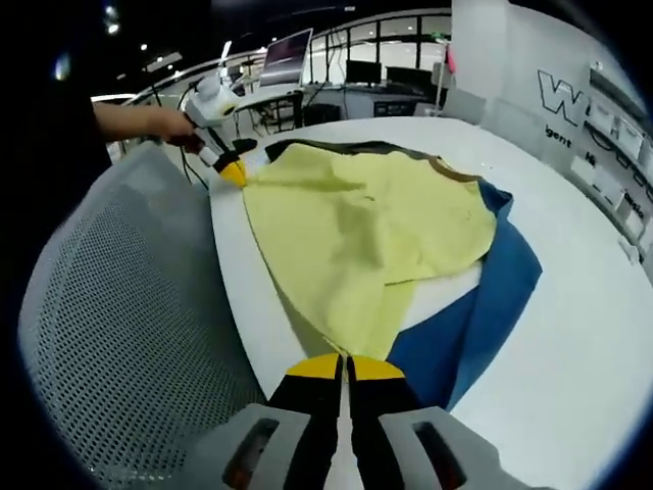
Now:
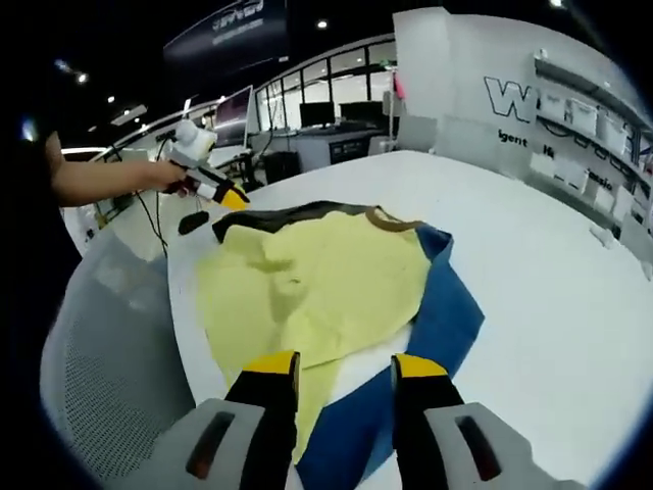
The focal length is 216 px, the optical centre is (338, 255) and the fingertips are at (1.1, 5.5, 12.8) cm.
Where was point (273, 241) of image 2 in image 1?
[342, 162]
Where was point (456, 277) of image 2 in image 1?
[517, 231]
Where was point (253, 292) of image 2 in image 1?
[316, 207]
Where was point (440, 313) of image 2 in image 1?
[506, 259]
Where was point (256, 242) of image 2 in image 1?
[322, 161]
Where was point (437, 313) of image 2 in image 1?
[503, 258]
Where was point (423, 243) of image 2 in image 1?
[485, 197]
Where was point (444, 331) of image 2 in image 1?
[509, 275]
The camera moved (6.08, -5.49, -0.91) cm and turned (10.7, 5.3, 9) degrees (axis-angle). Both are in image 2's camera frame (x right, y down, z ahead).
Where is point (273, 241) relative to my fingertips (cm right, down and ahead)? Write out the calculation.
Same point in image 1: (342, 162)
Lens distortion: small
Corrected for the turn = (342, 162) rotated by (-10.7, -5.3, -9) degrees = (312, 208)
Parallax in x = 312 - 273 = 39 px
Pixels from centre = 312 - 338 = -26 px
Depth = (focal length * move right - pixels from centre * move ahead) / parallax = (216 * 6.08 - (-26) * (-0.91)) / 39 = (1313.28 - 23.66) / 39 = 1289.62 / 39 = 33.1 cm
Right of the camera: about -10.2 cm
Down from the camera: about -2.2 cm
Offset = (right, down, depth) - fingertips = (-10.2, -2.2, 33.1) - (1.1, 5.5, 12.8) = (-11.3, -7.7, 20.3) cm
Between the fingers? no
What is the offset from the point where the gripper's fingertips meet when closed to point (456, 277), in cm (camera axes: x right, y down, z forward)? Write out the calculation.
Same point in image 1: (517, 231)
Lens distortion: too large to triangulate
Depth by eye: about 25.5 cm
Right of the camera: about 15.6 cm
Down from the camera: about 2.9 cm
Offset = (right, down, depth) - fingertips = (15.6, 2.9, 25.5) - (1.1, 5.5, 12.8) = (14.5, -2.6, 12.7) cm
Between the fingers? no
